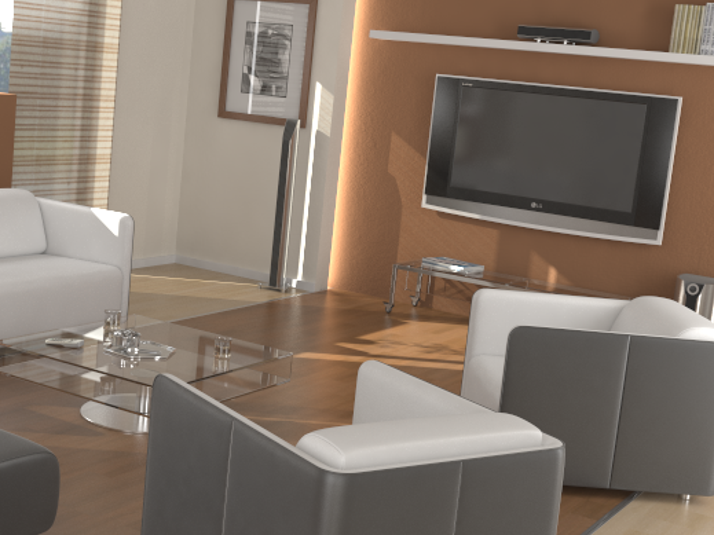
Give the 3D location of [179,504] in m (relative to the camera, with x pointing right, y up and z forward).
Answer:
(-0.48, -0.64, 3.30)

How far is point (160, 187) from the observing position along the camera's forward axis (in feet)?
28.6

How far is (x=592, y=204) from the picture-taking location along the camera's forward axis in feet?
24.8

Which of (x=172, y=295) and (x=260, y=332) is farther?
(x=172, y=295)

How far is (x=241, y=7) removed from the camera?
27.8 ft

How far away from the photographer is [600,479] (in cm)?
475

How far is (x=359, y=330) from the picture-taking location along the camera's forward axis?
7322 mm

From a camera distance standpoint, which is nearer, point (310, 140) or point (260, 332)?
point (260, 332)

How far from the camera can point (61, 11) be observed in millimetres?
7515

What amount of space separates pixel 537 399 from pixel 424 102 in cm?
383

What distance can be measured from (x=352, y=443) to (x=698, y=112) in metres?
5.05

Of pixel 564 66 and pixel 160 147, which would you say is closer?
pixel 564 66

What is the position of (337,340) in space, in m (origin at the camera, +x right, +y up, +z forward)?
(-0.11, -0.42, 7.01)

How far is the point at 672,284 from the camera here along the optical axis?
24.4 ft

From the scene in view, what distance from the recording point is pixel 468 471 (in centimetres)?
294

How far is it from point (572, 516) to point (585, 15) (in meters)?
3.93

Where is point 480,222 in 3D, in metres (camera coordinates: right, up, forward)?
(0.80, 0.30, 8.02)

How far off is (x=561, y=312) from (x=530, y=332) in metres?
0.76

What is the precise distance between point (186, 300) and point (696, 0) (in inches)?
140

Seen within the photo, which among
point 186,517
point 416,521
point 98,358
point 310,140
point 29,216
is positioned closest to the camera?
point 416,521

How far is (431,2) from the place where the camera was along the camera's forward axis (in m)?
8.05

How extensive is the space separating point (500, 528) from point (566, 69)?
16.6ft

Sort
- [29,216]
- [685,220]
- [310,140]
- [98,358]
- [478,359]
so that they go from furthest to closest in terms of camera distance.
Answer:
[310,140] > [685,220] > [29,216] > [478,359] > [98,358]
